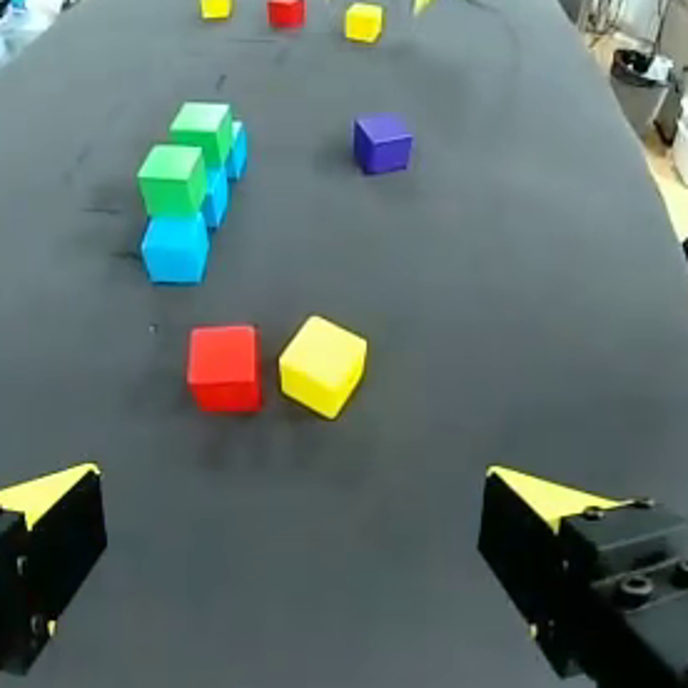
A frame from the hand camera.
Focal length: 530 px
Query: I'm wondering whether the yellow cube near column 320, row 365 is less wide than 0.016 m. (yes/no)
Result: No
Query: I'm wondering whether the red cube near column 225, row 370 is less wide than 0.057 m. (yes/no)
Result: Yes
Query: I'm wondering how far the purple cube near column 380, row 133 is from the green cube near column 175, row 170. (Unit: meters)
Result: Around 0.144 m.
Query: Checking: how far is the blue cube near column 175, row 248 from the red cube near column 225, row 370? (Unit: meters)
Result: I'd say 0.083 m.
Query: Figure out whether the purple cube near column 380, row 133 or the blue cube near column 175, row 248 is nearer the camera.
Result: Pretty sure it's the blue cube.
